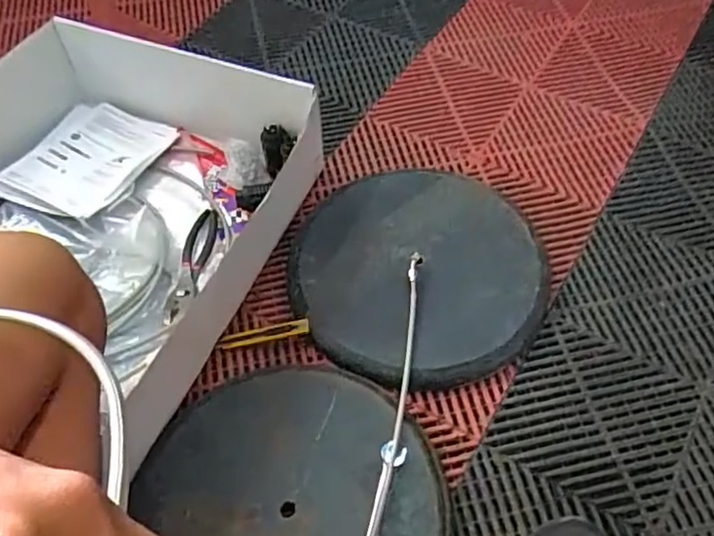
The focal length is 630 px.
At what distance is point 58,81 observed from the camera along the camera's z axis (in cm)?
98.8

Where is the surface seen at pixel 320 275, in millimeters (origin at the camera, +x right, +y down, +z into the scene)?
(-47, 10, 815)

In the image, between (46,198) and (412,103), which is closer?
(46,198)

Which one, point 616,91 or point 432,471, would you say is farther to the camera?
point 616,91

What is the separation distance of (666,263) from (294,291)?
0.501 meters

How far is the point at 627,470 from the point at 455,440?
18.7 cm

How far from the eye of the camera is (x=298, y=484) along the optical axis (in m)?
0.669

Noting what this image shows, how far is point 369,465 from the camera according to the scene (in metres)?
0.671

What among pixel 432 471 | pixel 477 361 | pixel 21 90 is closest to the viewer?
pixel 432 471

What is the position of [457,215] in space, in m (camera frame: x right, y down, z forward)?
(0.139, -0.072, 0.875)

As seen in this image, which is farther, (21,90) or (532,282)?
(21,90)

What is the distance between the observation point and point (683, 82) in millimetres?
1044

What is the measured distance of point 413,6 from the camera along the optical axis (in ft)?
4.165

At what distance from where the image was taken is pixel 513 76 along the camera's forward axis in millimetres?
1063

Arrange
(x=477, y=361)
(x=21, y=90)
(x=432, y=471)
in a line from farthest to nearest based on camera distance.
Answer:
(x=21, y=90), (x=477, y=361), (x=432, y=471)

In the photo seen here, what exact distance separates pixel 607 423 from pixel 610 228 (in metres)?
0.290

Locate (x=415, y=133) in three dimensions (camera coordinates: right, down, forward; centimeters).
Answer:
(9.4, -21.4, 100.6)

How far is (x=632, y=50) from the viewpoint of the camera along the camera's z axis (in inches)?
43.42

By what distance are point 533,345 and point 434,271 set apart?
15.6cm

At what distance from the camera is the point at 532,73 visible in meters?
1.065

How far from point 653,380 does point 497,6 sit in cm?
75.3

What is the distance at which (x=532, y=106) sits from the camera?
3.378 feet

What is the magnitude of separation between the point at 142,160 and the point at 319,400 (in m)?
0.481
